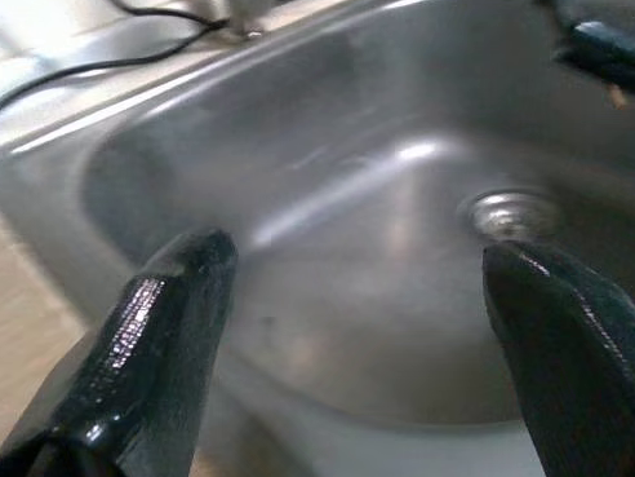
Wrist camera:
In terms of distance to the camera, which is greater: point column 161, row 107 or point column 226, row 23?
Point column 226, row 23.
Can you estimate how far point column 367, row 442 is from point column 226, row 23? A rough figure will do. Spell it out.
Four hundred thirty-nine millimetres.
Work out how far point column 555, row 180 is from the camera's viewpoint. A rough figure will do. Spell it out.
Five hundred forty-nine millimetres.
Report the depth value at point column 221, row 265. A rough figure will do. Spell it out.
Ninety-eight millimetres.
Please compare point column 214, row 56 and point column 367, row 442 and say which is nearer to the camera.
Point column 367, row 442.
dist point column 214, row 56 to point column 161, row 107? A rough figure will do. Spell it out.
Eighty-one millimetres.
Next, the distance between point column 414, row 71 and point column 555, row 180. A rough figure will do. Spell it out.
One hundred eighty-nine millimetres.
